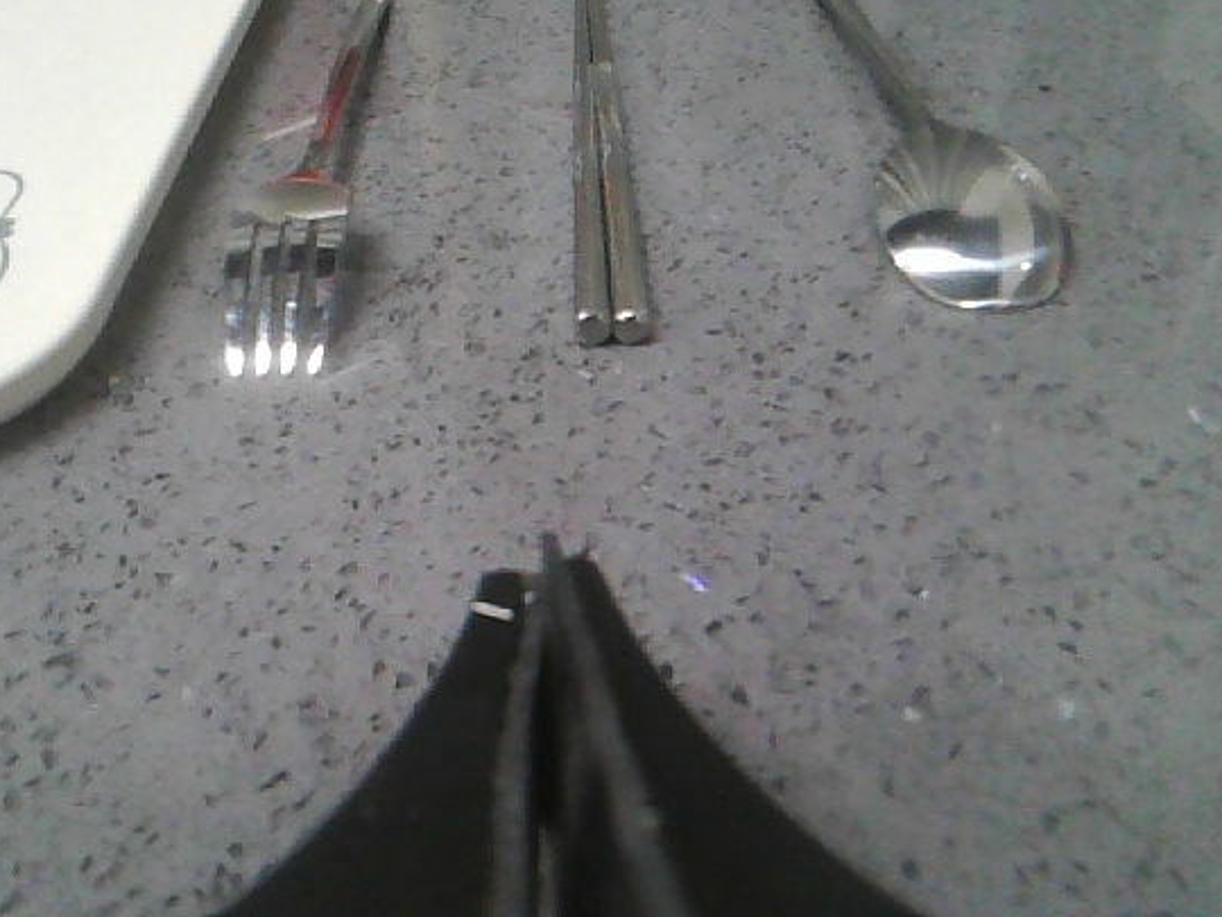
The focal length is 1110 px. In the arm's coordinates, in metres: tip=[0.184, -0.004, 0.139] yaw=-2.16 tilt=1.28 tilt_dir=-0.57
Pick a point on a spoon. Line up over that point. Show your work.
Spoon: at (971, 220)
Where the gripper would land: (576, 818)
Error right in the picture ~ 0.088 m
Error up in the picture ~ 0.126 m
Picture right, in the arm's axes = (cos(yaw), sin(yaw)) = (cos(-2.16), sin(-2.16)) = (-0.556, -0.831)
Picture up, in the arm's axes = (-sin(yaw), cos(yaw)) = (0.831, -0.556)
Move = error right * picture right + error up * picture up = 0.088 * (-0.556, -0.831) + 0.126 * (0.831, -0.556) = (0.056, -0.143) m
Target = tip + move = (0.184, -0.004) + (0.056, -0.143) = (0.240, -0.147) m
Distance to move = sqrt(0.056**2 + (-0.143)**2) = 0.154 m
Lined up already (within 0.02 m)? 0.154 >= 0.02, so no
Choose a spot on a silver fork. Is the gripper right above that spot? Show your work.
Silver fork: at (288, 266)
Where the gripper would land: (576, 818)
Error right in the picture ~ -0.053 m
Error up in the picture ~ 0.119 m
Picture right, in the arm's axes = (cos(yaw), sin(yaw)) = (cos(-2.16), sin(-2.16)) = (-0.556, -0.831)
Picture up, in the arm's axes = (-sin(yaw), cos(yaw)) = (0.831, -0.556)
Move = error right * picture right + error up * picture up = -0.053 * (-0.556, -0.831) + 0.119 * (0.831, -0.556) = (0.128, -0.022) m
Target = tip + move = (0.184, -0.004) + (0.128, -0.022) = (0.312, -0.026) m
Distance to move = sqrt(0.128**2 + (-0.022)**2) = 0.130 m
Lined up (within 0.02 m)? 0.130 >= 0.02, so no
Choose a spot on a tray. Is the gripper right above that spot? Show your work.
Tray: at (16, 69)
Where the gripper would land: (576, 818)
Error right in the picture ~ -0.146 m
Error up in the picture ~ 0.224 m
Picture right, in the arm's axes = (cos(yaw), sin(yaw)) = (cos(-2.16), sin(-2.16)) = (-0.556, -0.831)
Picture up, in the arm's axes = (-sin(yaw), cos(yaw)) = (0.831, -0.556)
Move = error right * picture right + error up * picture up = -0.146 * (-0.556, -0.831) + 0.224 * (0.831, -0.556) = (0.267, -0.003) m
Target = tip + move = (0.184, -0.004) + (0.267, -0.003) = (0.451, -0.007) m
Distance to move = sqrt(0.267**2 + (-0.003)**2) = 0.267 m
Lined up (within 0.02 m)? 0.267 >= 0.02, so no
